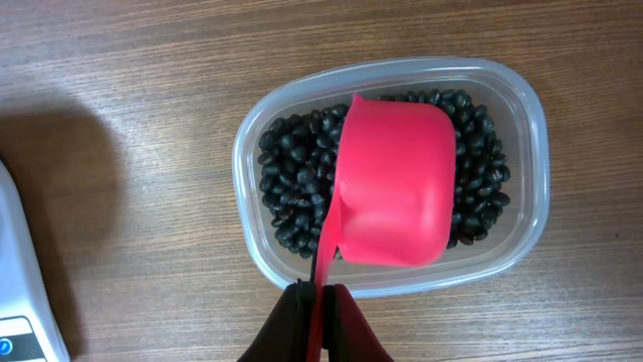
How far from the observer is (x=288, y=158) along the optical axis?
19.0cm

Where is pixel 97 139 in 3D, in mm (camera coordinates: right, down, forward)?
(-167, -31, 245)

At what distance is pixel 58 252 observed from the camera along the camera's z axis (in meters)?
0.258

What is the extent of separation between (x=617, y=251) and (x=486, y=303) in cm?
10.3

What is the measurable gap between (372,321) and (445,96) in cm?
17.7

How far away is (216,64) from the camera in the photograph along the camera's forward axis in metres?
0.235

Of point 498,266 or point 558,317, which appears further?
point 558,317

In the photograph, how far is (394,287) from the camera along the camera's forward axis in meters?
0.180

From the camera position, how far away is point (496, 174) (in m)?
0.189

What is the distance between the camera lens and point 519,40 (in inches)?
8.87

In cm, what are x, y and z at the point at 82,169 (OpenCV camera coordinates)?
(-18.1, -0.8, 24.8)

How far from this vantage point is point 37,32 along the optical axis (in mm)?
235

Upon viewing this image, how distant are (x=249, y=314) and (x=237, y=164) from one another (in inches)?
5.68

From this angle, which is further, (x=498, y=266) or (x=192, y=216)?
(x=192, y=216)

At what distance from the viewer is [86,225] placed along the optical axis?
0.254 meters

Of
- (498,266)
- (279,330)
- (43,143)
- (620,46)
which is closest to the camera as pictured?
(279,330)

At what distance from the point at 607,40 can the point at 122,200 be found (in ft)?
1.216

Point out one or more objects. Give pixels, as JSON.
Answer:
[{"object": "clear tub", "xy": [522, 112]}, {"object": "pink scoop", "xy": [397, 191]}]
